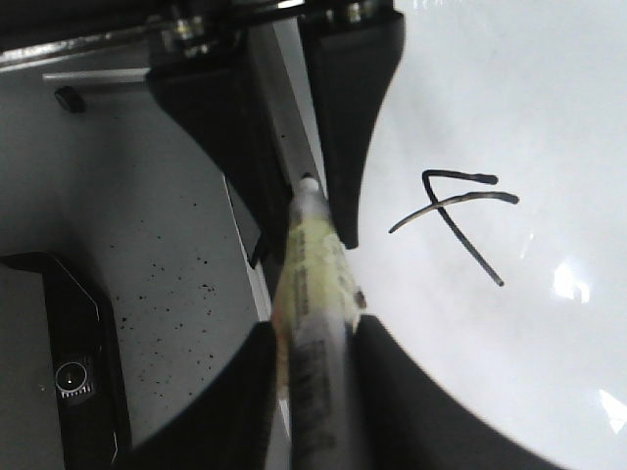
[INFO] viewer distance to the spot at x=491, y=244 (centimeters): 24.8
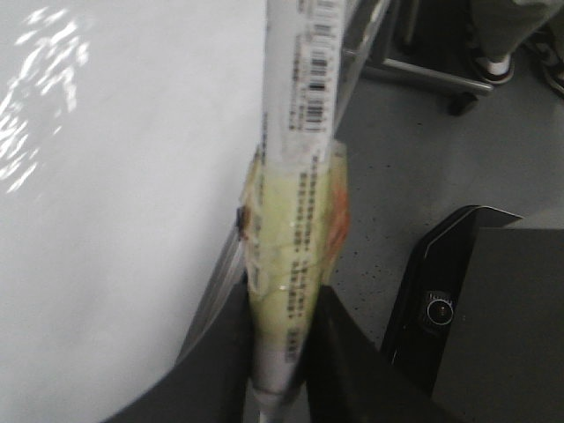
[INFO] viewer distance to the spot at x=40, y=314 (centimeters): 19.6
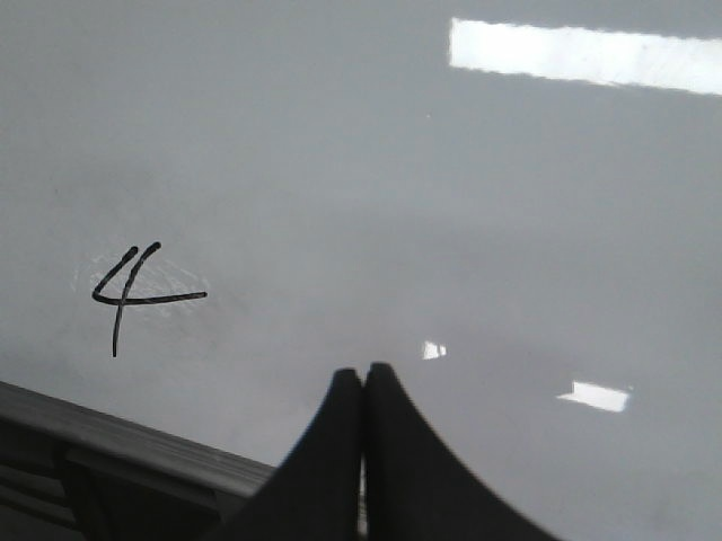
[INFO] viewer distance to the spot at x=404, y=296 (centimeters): 29.2
